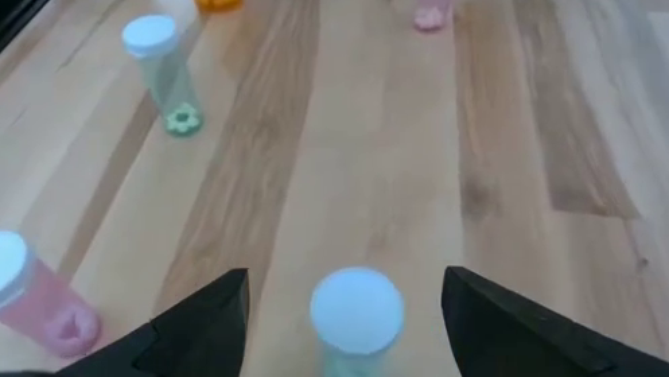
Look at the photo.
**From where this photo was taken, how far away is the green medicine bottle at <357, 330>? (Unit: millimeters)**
117 millimeters

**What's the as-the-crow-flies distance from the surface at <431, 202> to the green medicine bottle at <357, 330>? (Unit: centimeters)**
11.7 centimeters

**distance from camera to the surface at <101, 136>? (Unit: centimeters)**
25.2 centimeters

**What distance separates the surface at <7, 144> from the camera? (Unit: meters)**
0.248 meters

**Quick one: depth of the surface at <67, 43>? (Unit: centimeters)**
31.2 centimeters

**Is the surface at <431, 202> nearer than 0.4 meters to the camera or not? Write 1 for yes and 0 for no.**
1

